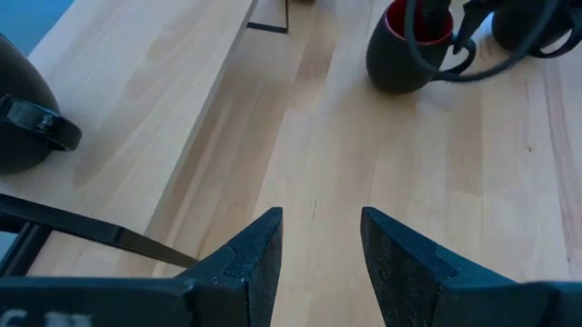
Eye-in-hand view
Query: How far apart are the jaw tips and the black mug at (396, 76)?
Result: Approx. 342 millimeters.
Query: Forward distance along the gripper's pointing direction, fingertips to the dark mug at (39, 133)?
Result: Approx. 96 millimeters.
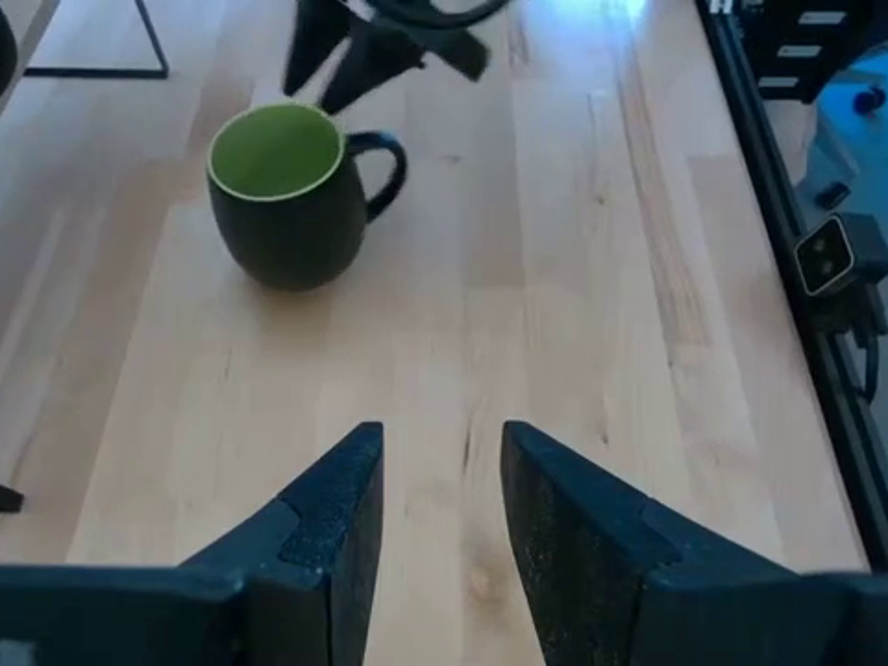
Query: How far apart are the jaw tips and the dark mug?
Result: Approx. 266 millimeters.
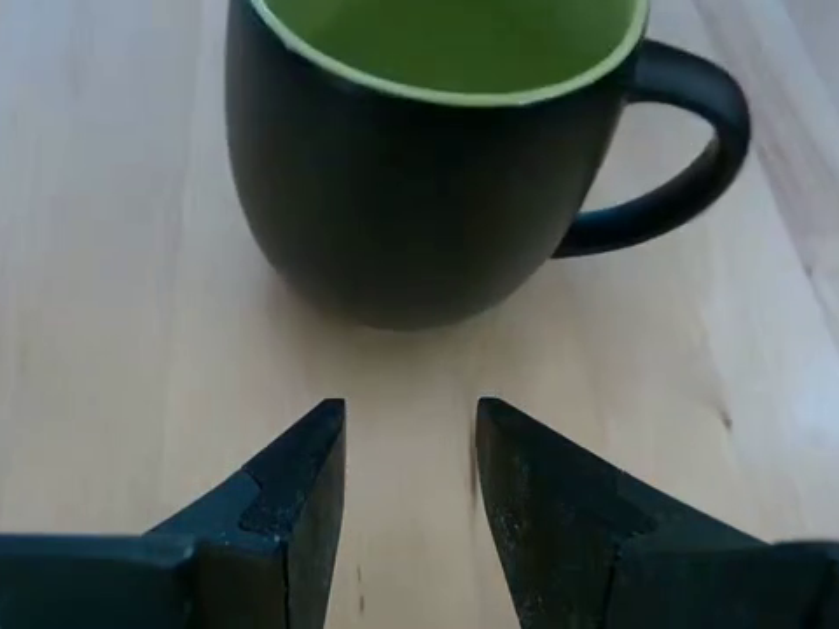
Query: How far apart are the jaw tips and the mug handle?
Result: Approx. 98 millimeters.
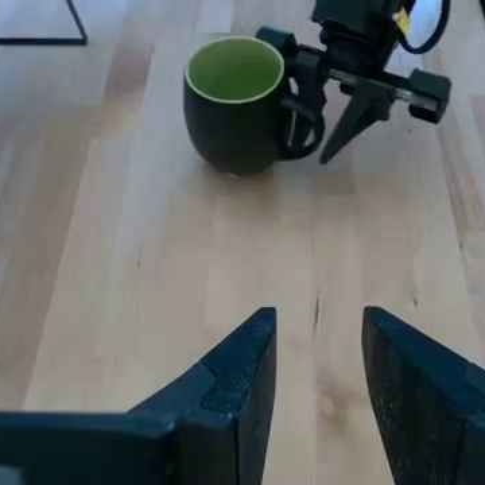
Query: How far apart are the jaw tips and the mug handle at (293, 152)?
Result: Approx. 318 millimeters.
